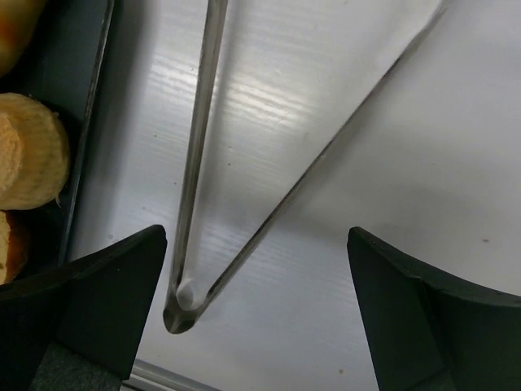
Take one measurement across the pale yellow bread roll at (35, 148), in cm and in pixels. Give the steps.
Physical size ≈ 6.2 cm
Endpoints: (35, 101), (35, 208)
Size in the image = 208 − 101 = 107 px
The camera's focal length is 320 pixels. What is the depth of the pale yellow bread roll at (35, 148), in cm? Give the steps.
Distance = focal length × physical size ÷ size in the image = 320 × 6.2 ÷ 107 = 18.5 cm
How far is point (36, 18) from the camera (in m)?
0.18
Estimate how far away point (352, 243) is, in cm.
13.9
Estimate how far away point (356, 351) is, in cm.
20.4
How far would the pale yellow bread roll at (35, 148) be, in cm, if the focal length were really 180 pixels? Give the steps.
Distance = focal length × physical size ÷ size in the image = 180 × 6.2 ÷ 107 = 10.4 cm
